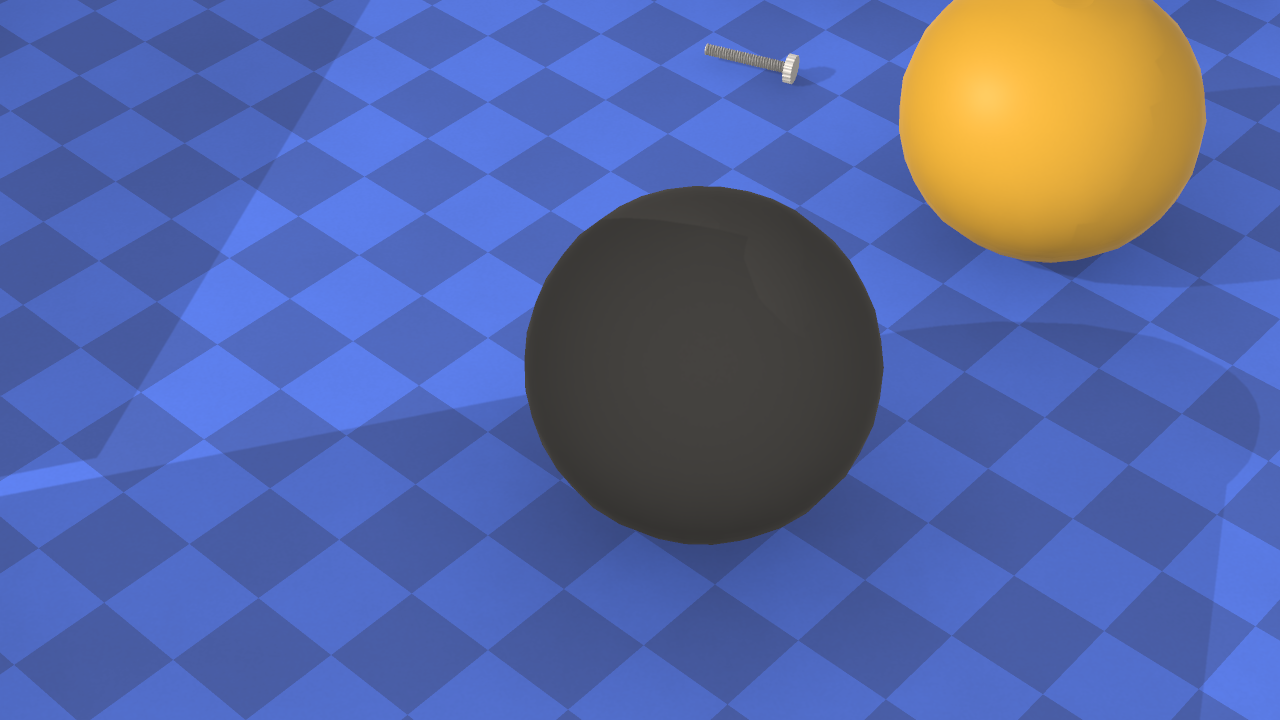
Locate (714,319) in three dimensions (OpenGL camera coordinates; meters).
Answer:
(0.013, 0.007, -0.364)

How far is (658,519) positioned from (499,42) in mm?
191

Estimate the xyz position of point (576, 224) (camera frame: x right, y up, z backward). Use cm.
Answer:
(-1.4, 3.1, -48.0)

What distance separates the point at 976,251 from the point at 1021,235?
0.093ft

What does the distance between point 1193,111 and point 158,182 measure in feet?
0.76

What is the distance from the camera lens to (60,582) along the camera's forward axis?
1.310 ft

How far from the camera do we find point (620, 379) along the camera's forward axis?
36.7 cm

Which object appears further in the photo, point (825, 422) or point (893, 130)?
point (893, 130)

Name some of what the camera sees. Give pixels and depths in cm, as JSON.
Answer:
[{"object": "bolt", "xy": [758, 61], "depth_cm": 52.1}]

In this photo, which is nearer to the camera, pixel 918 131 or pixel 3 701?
pixel 3 701

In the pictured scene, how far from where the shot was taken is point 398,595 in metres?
0.40

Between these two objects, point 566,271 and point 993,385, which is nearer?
point 566,271

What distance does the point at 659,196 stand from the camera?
387mm

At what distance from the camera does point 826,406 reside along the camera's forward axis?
0.37m

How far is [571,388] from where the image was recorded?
1.227 ft

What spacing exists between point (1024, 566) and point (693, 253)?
93 millimetres

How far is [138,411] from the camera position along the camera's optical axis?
1.422ft

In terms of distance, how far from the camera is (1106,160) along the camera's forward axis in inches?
17.07
